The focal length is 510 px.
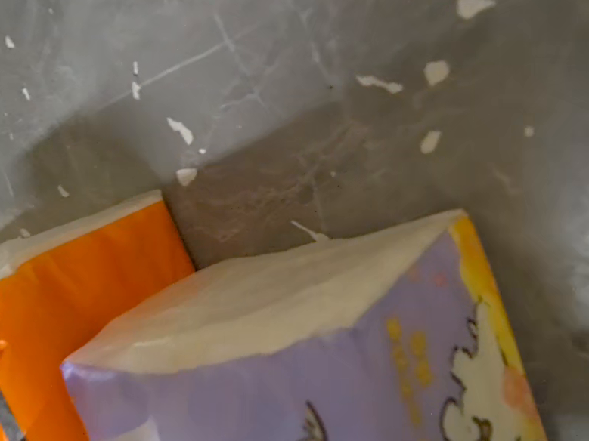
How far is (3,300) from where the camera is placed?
127 mm

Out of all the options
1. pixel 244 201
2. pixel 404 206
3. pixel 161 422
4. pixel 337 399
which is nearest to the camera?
pixel 337 399

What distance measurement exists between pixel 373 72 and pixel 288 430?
75 mm

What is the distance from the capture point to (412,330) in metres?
0.09

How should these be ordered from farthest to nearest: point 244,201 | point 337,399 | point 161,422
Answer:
1. point 244,201
2. point 161,422
3. point 337,399

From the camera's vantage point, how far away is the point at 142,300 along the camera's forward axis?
15.2cm

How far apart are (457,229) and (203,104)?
8.1 centimetres

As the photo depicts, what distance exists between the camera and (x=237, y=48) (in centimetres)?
13.7

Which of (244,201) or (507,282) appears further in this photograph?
(244,201)

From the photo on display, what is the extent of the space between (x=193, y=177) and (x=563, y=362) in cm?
11.2

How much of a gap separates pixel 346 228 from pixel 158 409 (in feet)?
0.21

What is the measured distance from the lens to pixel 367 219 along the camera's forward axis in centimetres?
13.1

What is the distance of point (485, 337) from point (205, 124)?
9.5 centimetres

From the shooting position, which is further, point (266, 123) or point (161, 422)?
point (266, 123)

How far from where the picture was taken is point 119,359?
11.0cm

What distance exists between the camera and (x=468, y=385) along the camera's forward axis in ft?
0.31

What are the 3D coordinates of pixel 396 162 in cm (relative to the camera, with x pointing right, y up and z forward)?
(2.4, 1.2, 12.1)

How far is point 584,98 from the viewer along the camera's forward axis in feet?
0.32

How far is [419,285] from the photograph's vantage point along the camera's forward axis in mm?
92

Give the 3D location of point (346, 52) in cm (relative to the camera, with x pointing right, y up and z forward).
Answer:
(1.2, 3.5, 11.9)

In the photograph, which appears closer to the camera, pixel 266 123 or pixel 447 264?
pixel 447 264

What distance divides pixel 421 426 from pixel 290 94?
82mm

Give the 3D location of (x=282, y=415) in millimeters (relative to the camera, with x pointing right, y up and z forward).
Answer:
(-2, -29, 80)
